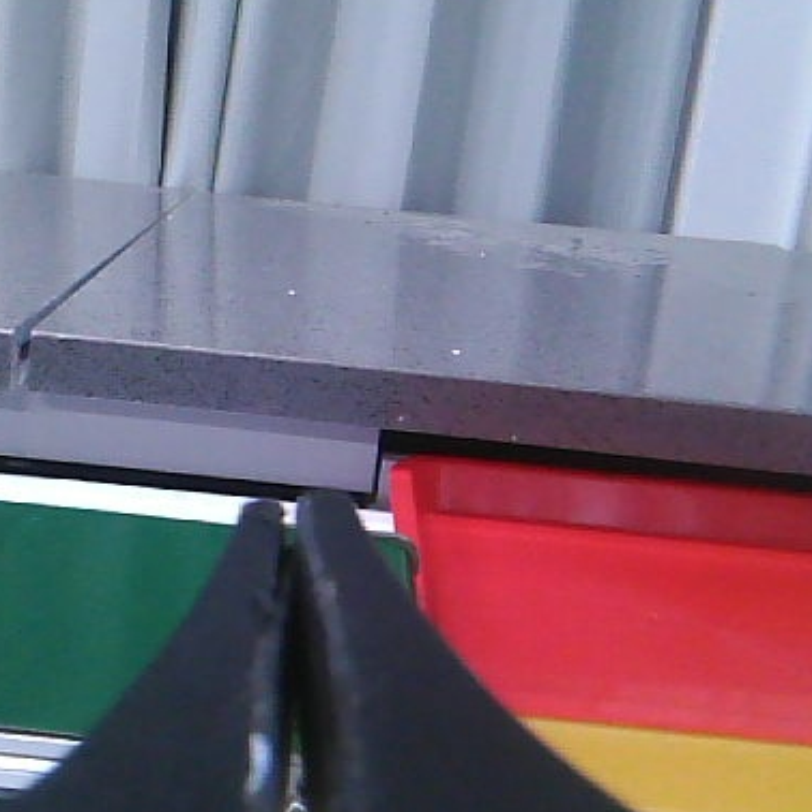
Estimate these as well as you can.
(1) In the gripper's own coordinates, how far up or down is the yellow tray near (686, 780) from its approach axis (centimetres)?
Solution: down 25.6 cm
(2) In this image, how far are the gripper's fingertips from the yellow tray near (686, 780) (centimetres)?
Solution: 37.3 cm
